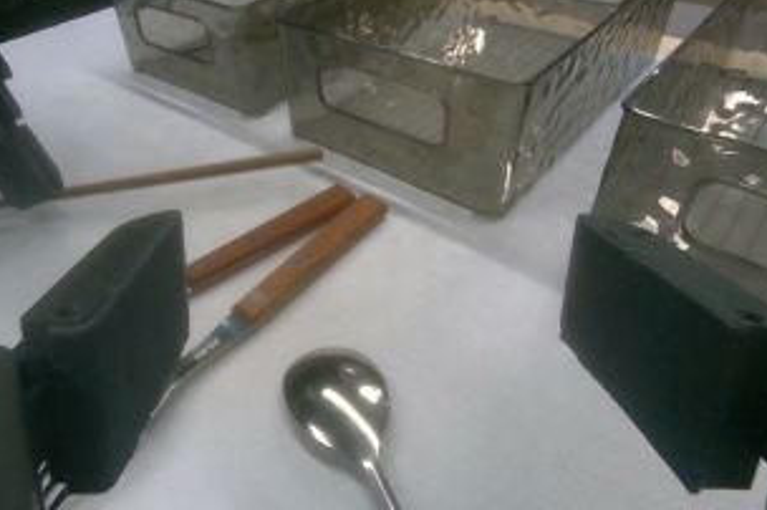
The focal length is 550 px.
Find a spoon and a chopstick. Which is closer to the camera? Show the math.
Spoon: at (334, 385), depth ~ 20.6 cm
Chopstick: at (240, 165), depth ~ 31.3 cm
Depths: 20.6 < 31.3
Answer: spoon
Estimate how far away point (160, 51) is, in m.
0.409
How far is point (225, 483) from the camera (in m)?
0.185
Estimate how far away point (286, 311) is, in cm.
24.2
